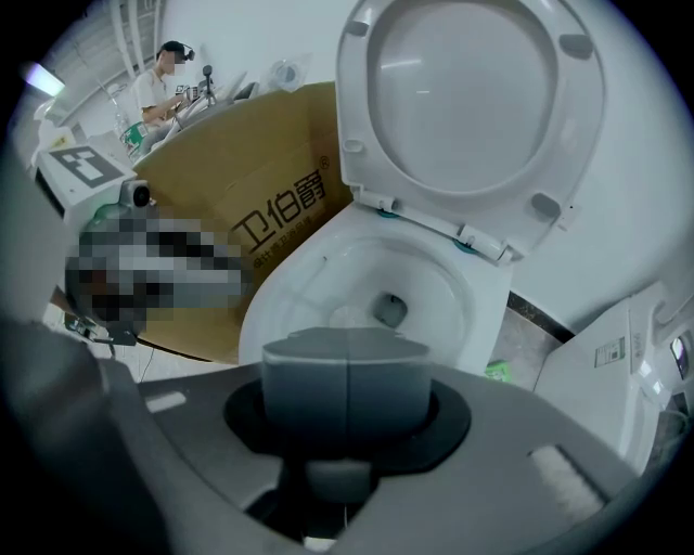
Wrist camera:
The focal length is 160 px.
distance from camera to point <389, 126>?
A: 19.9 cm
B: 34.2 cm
A
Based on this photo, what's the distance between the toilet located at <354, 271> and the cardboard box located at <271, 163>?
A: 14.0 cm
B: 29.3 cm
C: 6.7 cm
B
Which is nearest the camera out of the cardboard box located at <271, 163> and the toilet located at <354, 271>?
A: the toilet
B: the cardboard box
B
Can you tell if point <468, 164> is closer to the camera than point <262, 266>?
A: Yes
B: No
A
